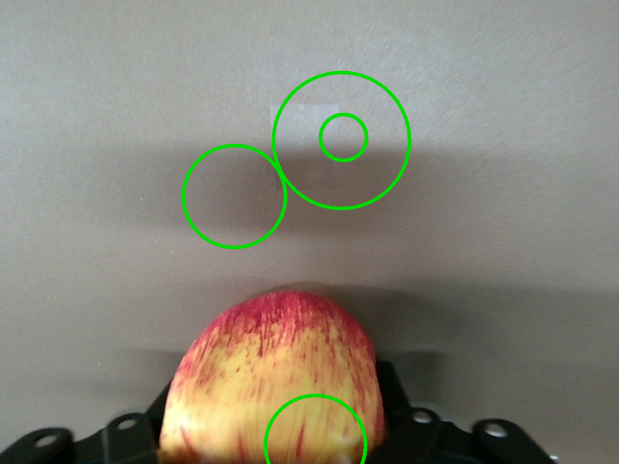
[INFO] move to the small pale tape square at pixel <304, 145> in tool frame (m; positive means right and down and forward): [0.01, -0.10, -0.02]
